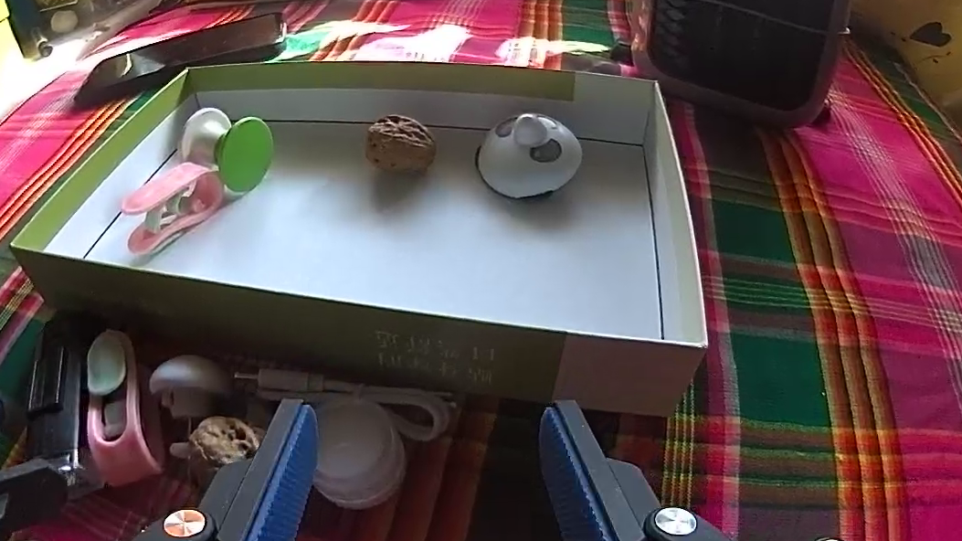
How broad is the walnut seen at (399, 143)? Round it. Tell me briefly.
About 3 centimetres.
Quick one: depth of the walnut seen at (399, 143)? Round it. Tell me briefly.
22 centimetres or so.
